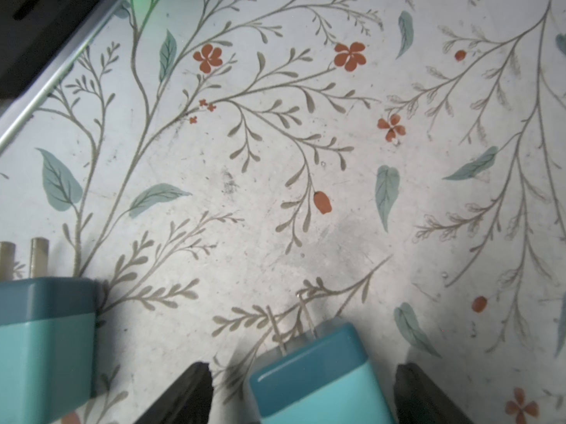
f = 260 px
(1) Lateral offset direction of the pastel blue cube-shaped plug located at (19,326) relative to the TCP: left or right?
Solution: left
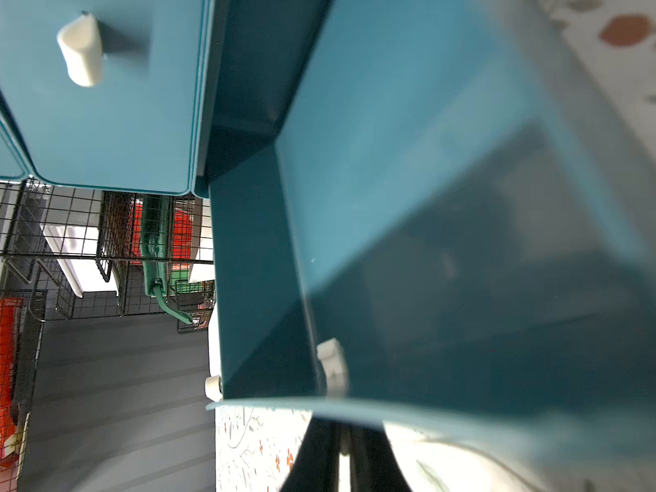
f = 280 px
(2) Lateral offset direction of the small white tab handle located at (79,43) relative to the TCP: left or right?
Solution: left
